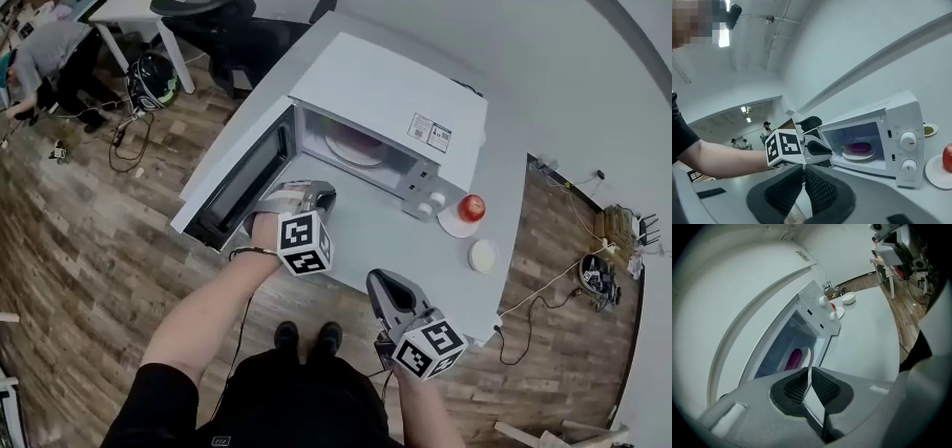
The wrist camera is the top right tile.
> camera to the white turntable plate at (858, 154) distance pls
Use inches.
around 14.3in
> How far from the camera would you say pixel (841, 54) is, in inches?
around 45.5in
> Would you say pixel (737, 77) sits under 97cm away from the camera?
no
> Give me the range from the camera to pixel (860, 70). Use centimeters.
around 112.7cm
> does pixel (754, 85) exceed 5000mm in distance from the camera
no
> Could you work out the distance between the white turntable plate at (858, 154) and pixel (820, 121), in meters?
around 0.541m
